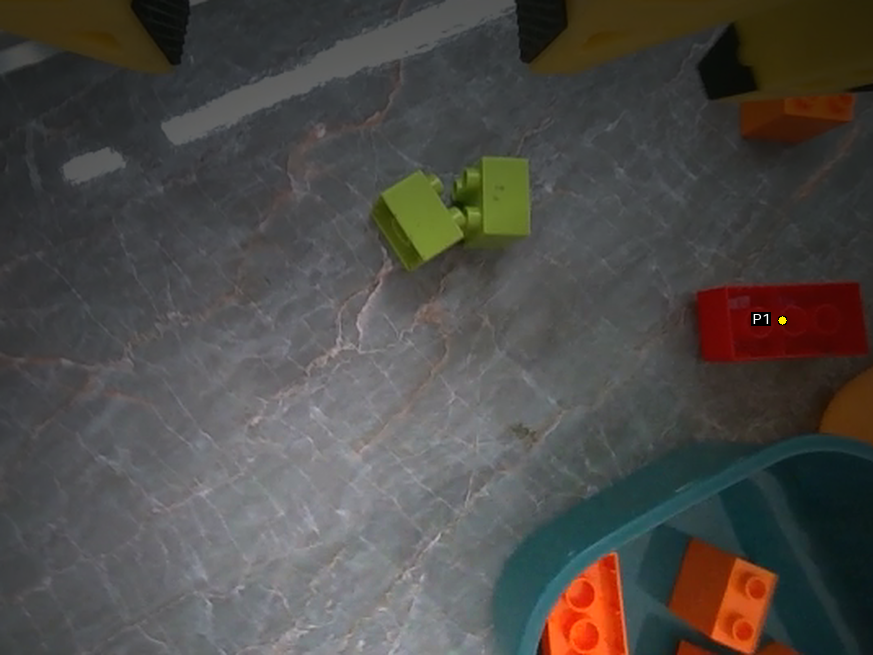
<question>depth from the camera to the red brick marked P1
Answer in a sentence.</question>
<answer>The depth of the red brick marked P1 is 10.7 inches.</answer>
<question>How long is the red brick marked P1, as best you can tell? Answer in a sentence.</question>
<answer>The maximum extent of the red brick marked P1 is roughly 2.7 inches.</answer>
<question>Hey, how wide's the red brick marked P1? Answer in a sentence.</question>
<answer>The physical width of the red brick marked P1 comes out to 1.3 inches.</answer>
